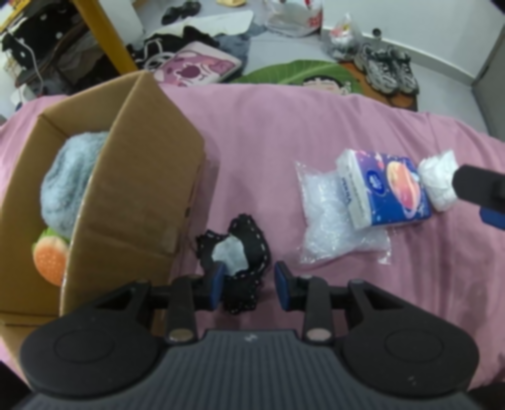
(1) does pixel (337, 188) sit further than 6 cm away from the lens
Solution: Yes
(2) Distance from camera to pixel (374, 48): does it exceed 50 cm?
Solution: Yes
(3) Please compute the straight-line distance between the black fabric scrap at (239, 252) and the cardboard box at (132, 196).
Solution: Around 7.9 cm
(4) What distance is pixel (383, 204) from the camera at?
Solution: Around 12.4 cm
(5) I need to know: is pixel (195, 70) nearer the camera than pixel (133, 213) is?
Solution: No
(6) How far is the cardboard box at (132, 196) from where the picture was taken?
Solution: Around 10.4 cm
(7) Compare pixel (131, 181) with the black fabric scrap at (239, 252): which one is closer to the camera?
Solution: Pixel (131, 181)
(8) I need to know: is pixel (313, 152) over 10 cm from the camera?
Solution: Yes
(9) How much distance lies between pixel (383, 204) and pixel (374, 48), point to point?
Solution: Around 94.9 cm
